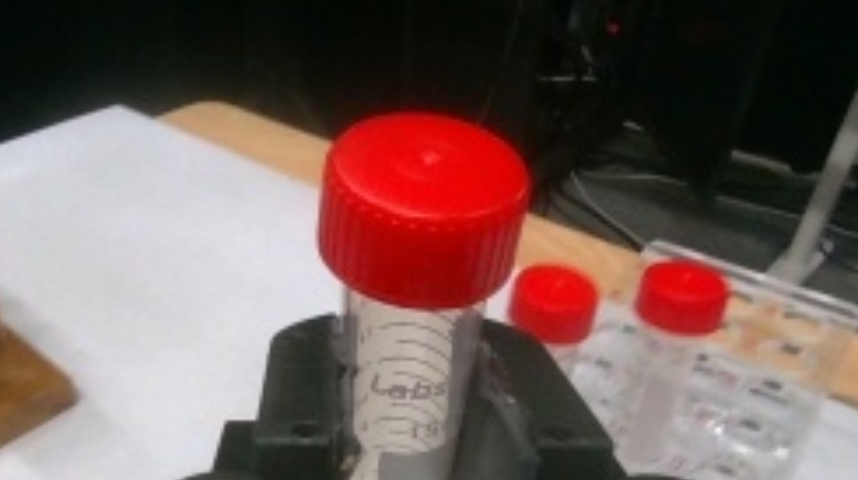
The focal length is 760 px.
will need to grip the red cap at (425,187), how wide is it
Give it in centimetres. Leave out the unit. 1.7
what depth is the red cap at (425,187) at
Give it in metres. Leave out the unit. 0.063
